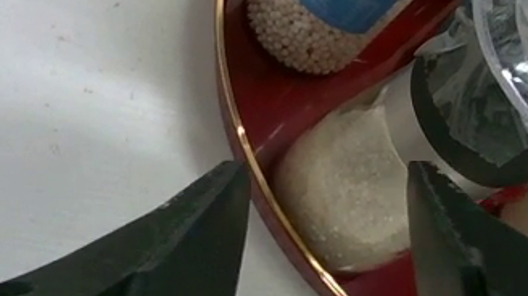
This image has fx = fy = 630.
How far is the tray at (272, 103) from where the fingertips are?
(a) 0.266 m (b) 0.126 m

(b)

